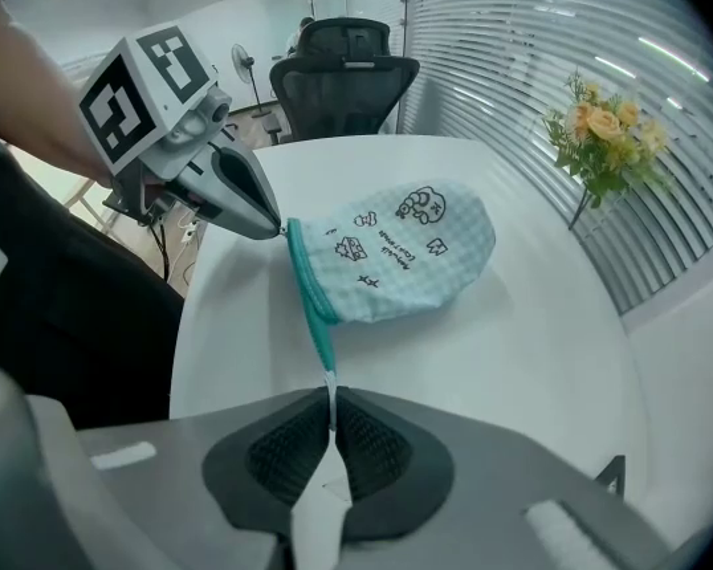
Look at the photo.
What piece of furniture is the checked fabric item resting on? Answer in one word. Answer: Table
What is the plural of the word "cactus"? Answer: Cacti or cactuses
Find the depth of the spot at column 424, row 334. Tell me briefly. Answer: Roughly 177 millimetres from the viewpoint.
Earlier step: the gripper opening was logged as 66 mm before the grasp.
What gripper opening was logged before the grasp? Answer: 66 mm
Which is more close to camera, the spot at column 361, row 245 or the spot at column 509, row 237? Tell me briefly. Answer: The spot at column 361, row 245.
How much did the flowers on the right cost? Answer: The photo can't tell me what the flowers cost.
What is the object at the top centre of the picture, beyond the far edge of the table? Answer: It is a black office chair.
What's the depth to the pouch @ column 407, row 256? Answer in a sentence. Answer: It's 179 millimetres away.
